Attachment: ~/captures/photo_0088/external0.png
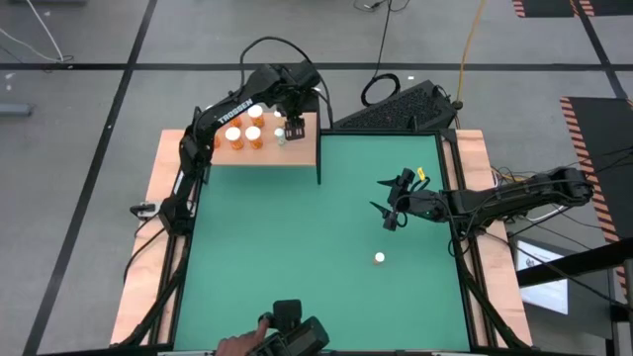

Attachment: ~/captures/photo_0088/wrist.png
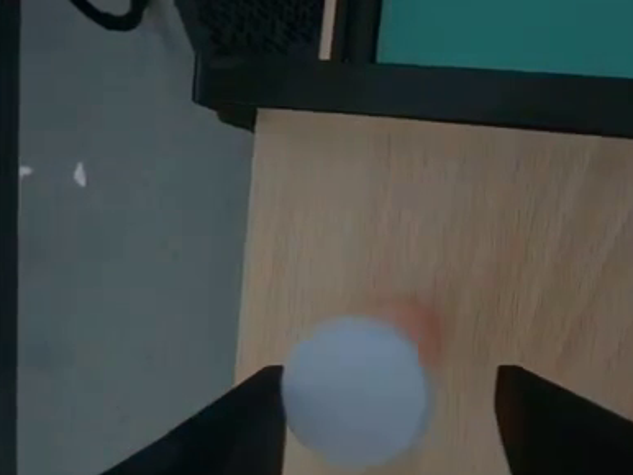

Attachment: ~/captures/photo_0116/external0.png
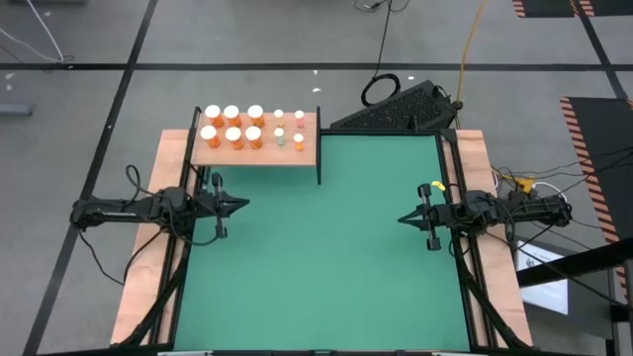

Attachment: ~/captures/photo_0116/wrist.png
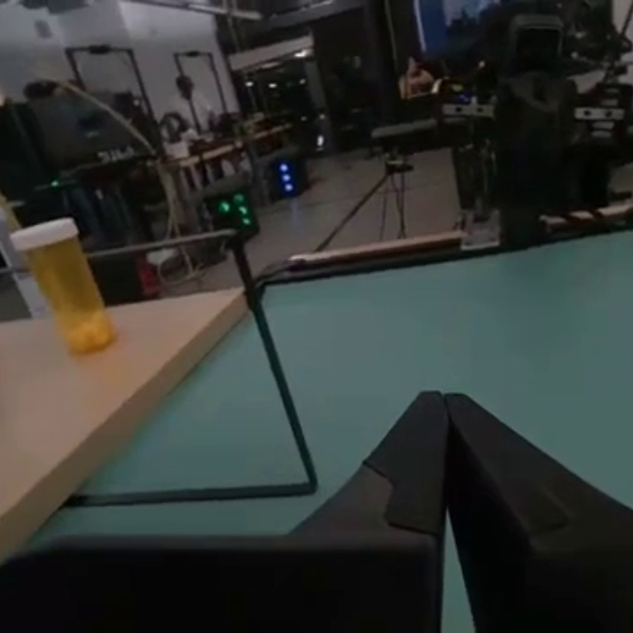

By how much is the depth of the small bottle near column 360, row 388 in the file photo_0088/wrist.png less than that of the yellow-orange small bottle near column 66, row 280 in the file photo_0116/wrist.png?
17.7 cm
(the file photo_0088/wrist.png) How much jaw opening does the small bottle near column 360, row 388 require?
2.5 cm
